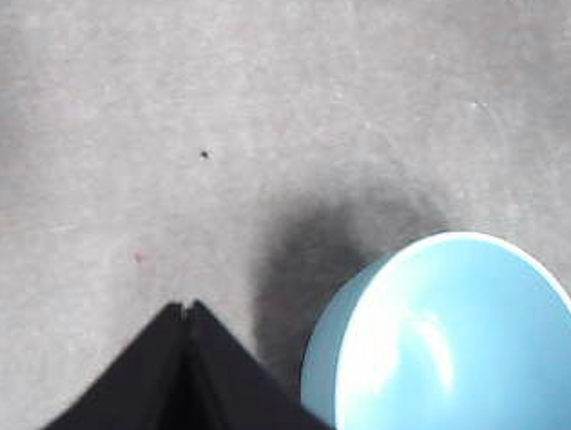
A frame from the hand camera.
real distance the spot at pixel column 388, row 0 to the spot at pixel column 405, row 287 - 0.131 m.
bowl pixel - column 455, row 361
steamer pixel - No steamer visible.
